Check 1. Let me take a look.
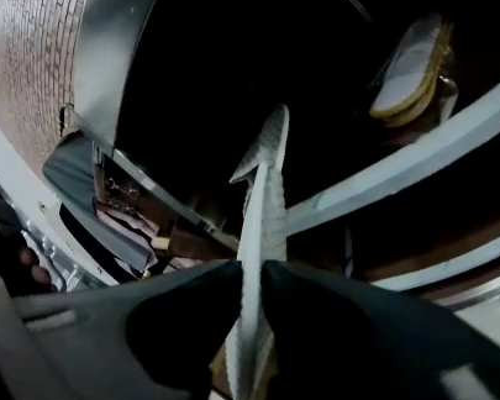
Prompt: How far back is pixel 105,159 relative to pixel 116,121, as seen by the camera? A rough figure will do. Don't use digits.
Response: nine centimetres

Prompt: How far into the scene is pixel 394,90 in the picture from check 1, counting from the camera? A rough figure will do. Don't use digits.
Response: fifteen centimetres

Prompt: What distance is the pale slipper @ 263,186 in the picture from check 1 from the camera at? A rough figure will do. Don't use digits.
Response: eleven centimetres

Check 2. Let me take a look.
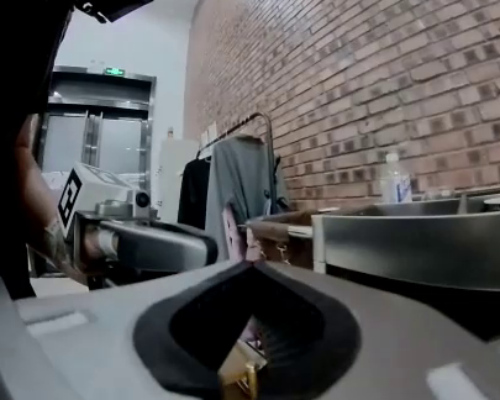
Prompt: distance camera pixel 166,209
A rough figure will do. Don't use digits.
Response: two hundred thirteen centimetres

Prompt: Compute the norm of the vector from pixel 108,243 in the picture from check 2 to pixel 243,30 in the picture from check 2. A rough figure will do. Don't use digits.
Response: one hundred eighty-nine centimetres

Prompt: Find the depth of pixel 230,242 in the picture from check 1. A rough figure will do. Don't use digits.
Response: twenty-seven centimetres

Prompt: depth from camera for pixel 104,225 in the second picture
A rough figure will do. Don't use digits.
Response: fifteen centimetres

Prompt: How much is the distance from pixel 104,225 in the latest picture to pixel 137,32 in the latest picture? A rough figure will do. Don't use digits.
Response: four hundred thirty centimetres

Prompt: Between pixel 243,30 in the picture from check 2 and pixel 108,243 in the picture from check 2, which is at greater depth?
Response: pixel 243,30 in the picture from check 2

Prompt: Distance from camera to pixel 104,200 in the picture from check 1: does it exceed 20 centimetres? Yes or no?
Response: yes

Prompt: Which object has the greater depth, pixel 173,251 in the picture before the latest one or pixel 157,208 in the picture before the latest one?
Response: pixel 157,208 in the picture before the latest one

